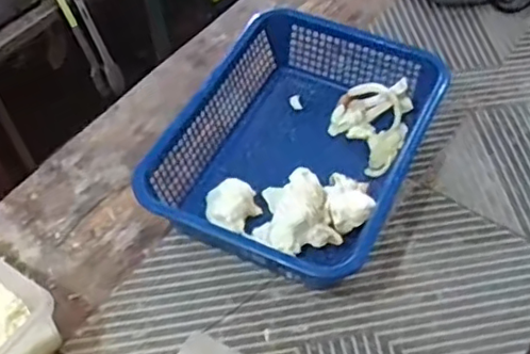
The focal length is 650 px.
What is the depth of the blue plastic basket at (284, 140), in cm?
75.4
